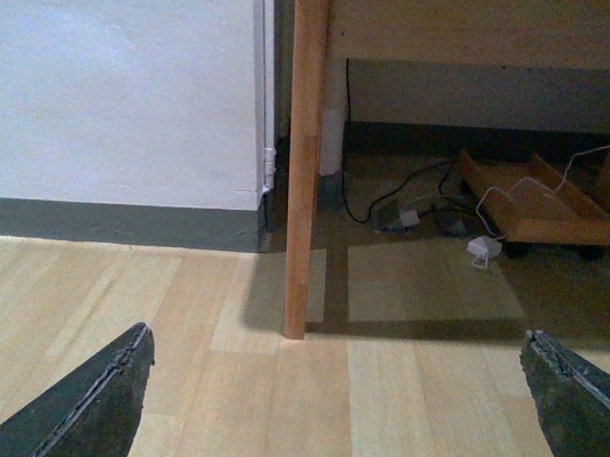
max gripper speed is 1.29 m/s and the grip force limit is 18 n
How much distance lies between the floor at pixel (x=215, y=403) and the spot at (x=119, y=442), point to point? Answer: 0.675 m
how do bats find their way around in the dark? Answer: most bats use echolocation, making high-pitched calls and listening for the echoes.
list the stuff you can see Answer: wooden leg, floor, wall, dark baseboard, cables, wooden tray-like object, gripper fingers
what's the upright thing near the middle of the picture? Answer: it's a wooden leg, looks like it belongs to a table or desk.
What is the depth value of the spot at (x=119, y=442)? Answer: 0.084 m
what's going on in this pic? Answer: it's a low view across a light wood-look floor towards a wooden table leg, with a white wall and some cables behind it.
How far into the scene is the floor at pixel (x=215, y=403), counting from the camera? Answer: 0.709 m
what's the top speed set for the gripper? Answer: 1.29 m/s
